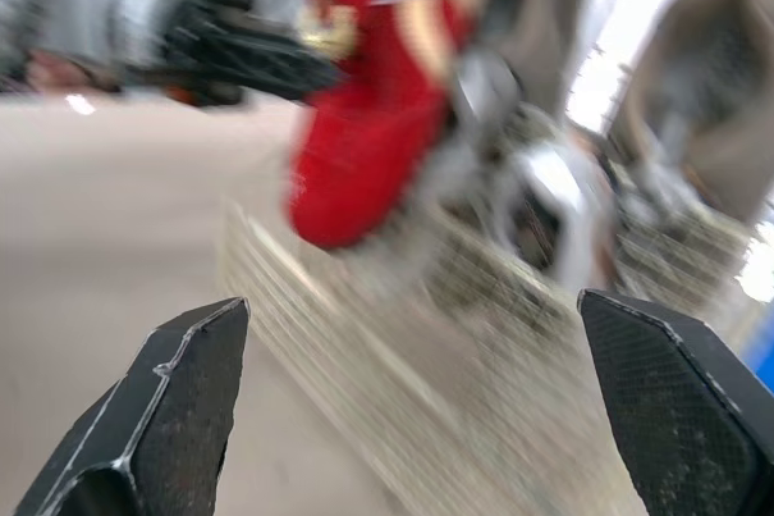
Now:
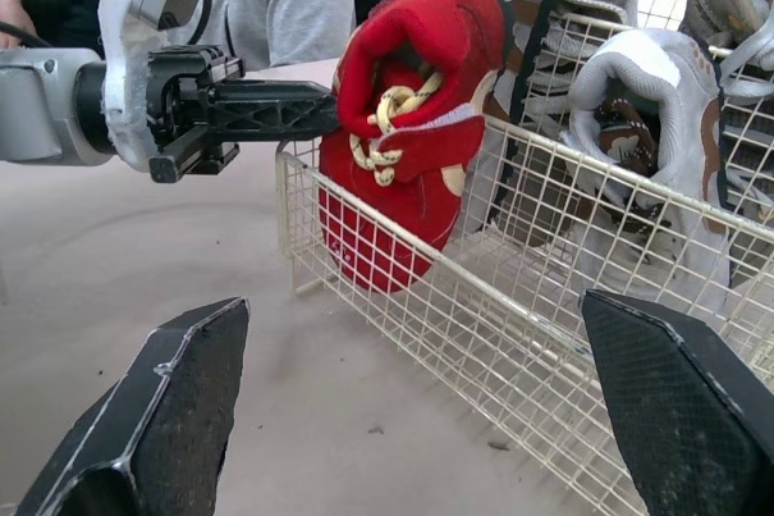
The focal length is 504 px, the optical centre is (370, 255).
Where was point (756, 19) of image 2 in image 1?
[645, 151]
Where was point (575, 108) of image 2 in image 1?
[493, 200]
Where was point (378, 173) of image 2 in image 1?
moved
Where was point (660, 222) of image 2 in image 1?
[552, 312]
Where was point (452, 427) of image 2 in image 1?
[352, 474]
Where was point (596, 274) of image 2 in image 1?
[498, 348]
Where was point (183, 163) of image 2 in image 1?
moved
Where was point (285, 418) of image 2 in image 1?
hidden
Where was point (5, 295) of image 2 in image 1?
out of view
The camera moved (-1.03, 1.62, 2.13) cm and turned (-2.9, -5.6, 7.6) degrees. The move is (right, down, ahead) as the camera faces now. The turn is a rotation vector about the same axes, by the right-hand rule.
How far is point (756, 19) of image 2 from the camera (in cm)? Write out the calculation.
Same point in image 1: (645, 151)
Lens distortion: too large to triangulate
Depth: about 20.5 cm
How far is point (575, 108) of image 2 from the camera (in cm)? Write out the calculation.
Same point in image 1: (493, 200)
Lens distortion: small
Without the rotation = (493, 200) rotated by (2.9, 5.6, -7.6) degrees = (537, 152)
Disparity in y = 152 - 108 = 44 px
Pixels from centre = 152 - 255 = -103 px
Depth = (focal length * move down - pixels from centre * move ahead) / disparity = (504 * 1.62 - (-103) * 2.13) / 44 = (816.48 - (-219.39)) / 44 = 1035.87 / 44 = 23.5 cm
